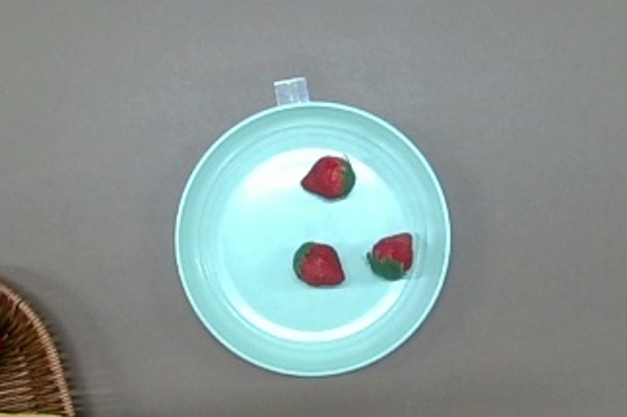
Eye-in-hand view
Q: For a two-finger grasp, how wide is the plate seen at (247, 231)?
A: approximately 19.9cm
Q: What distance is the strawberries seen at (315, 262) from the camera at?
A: approximately 53.3cm
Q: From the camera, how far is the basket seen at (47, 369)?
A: approximately 56.0cm
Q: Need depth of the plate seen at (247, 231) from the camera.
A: approximately 56.3cm
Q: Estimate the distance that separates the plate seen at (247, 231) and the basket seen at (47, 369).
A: approximately 18.1cm
